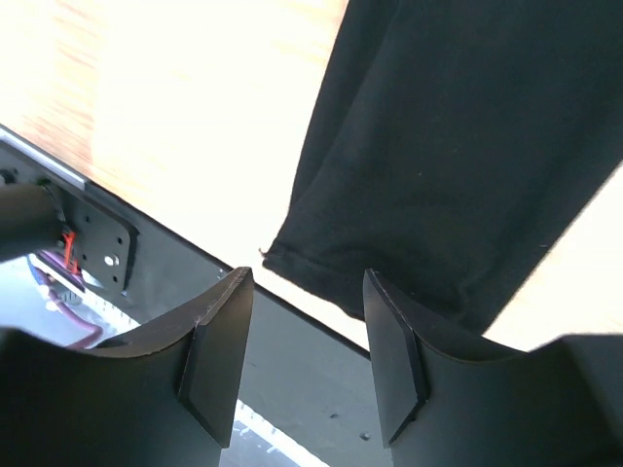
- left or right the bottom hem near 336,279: Right.
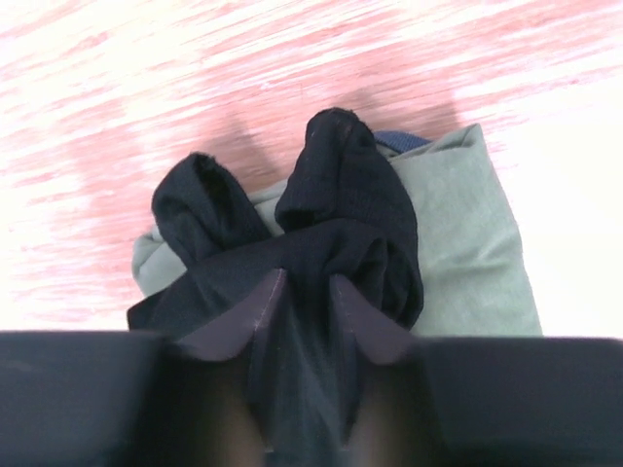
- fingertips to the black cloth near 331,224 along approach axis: 0.6 inches.
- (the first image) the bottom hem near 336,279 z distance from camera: 9.7 inches.
